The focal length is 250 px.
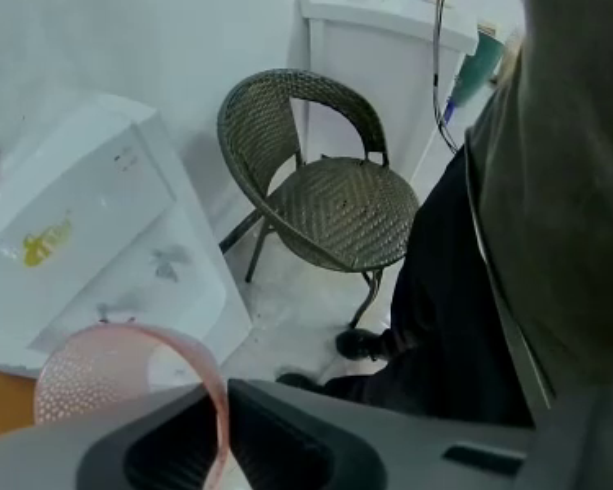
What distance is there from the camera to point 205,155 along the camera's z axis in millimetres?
649

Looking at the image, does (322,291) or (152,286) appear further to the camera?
(322,291)

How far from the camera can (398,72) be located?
27.78 inches

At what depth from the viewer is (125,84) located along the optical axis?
0.349 m

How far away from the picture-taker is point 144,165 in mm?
187

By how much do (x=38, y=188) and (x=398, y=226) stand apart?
0.736 metres

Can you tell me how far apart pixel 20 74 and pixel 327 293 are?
1085 millimetres

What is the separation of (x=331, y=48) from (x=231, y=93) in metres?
0.455

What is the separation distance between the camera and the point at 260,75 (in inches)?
22.47

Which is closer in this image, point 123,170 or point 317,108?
point 123,170

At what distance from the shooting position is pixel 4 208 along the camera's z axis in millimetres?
99

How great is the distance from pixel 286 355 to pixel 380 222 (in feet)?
1.814

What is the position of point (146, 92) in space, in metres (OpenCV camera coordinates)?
(-0.310, -0.337, 0.401)

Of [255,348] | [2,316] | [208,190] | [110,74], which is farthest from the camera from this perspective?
[255,348]

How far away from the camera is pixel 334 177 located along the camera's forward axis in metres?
0.788

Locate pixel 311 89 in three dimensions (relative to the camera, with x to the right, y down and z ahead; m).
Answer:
(0.037, -0.451, 0.678)

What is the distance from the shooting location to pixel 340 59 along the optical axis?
75.0cm

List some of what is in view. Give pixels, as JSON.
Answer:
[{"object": "pale pink cup", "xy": [123, 374]}]
